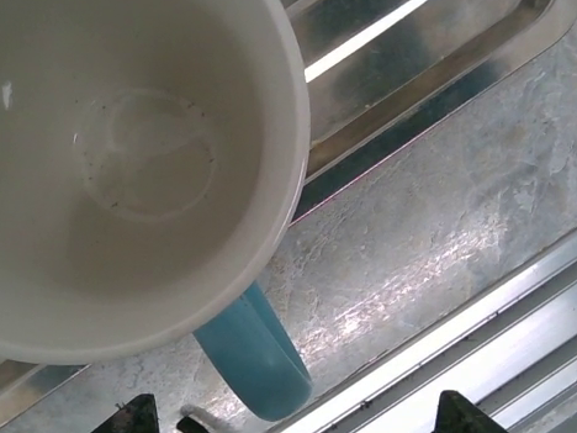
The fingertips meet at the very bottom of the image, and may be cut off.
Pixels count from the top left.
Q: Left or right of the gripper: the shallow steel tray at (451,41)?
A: Should be right.
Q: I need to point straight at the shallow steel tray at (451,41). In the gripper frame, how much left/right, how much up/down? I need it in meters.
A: Move 0.062 meters to the right and 0.060 meters up.
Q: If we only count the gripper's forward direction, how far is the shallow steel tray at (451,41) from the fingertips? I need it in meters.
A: 0.136 meters from the fingertips.
